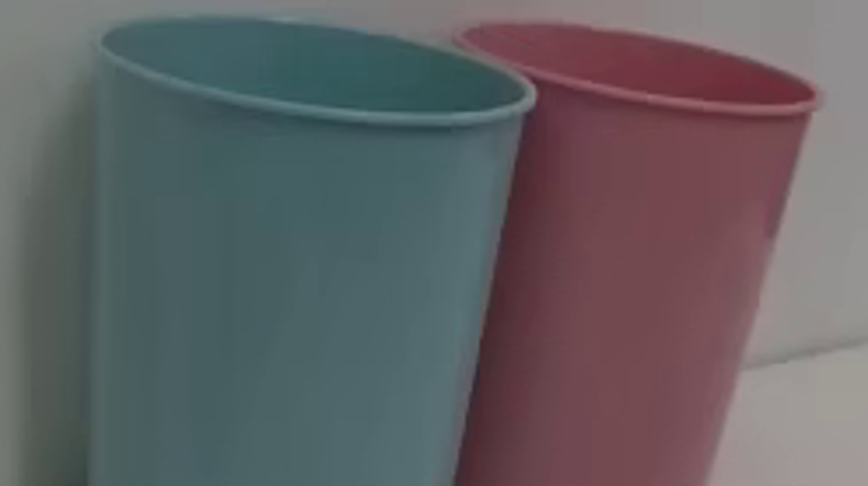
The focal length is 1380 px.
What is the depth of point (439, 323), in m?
0.499
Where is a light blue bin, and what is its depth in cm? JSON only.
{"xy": [292, 284], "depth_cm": 46.7}
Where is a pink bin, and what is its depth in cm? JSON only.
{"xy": [642, 222], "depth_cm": 56.4}
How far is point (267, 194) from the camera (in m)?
0.451
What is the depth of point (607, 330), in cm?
58.4
